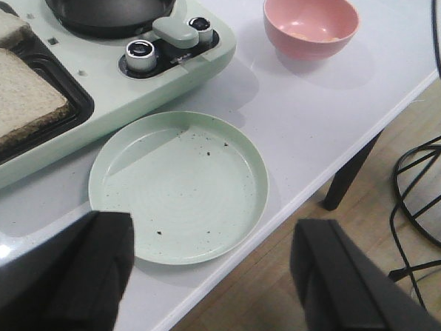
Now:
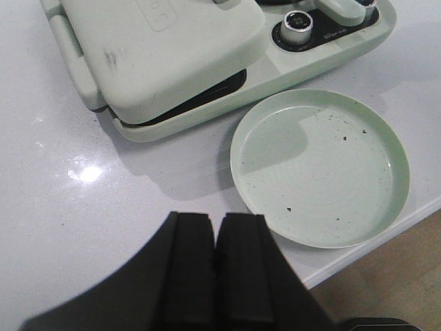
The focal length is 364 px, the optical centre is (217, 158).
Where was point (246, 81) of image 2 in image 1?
[95, 109]
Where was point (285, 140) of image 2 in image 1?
[151, 165]
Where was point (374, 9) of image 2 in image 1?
[213, 32]
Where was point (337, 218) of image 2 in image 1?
[208, 231]
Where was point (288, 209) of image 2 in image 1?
[159, 233]
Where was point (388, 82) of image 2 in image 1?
[243, 98]
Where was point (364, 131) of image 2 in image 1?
[225, 144]
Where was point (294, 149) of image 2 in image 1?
[160, 172]
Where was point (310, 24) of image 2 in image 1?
[152, 51]
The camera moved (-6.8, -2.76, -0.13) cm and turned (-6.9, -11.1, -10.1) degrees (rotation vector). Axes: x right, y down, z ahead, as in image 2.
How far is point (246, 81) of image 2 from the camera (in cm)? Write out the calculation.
Same point in image 1: (95, 109)
Lens distortion: small
Without the rotation = (95, 109) rotated by (6.9, 11.1, 10.1) degrees = (181, 52)
Parallax in x = 181 - 246 = -65 px
Pixels from centre = 181 - 217 = -36 px
Depth = (focal length * move right - pixels from centre * move ahead) / parallax = (364 * (-6.8) - (-36) * (-0.13)) / (-65) = (-2475.2 - 4.68) / (-65) = -2479.88 / (-65) = 38.2 cm
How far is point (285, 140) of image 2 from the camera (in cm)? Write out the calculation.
Same point in image 1: (151, 165)
Lens distortion: small
Without the rotation = (151, 165) rotated by (6.9, 11.1, 10.1) degrees = (225, 116)
Parallax in x = 225 - 285 = -60 px
Pixels from centre = 225 - 217 = 8 px
Depth = (focal length * move right - pixels from centre * move ahead) / parallax = (364 * (-6.8) - 8 * (-0.13)) / (-60) = (-2475.2 - (-1.04)) / (-60) = -2474.16 / (-60) = 41.2 cm
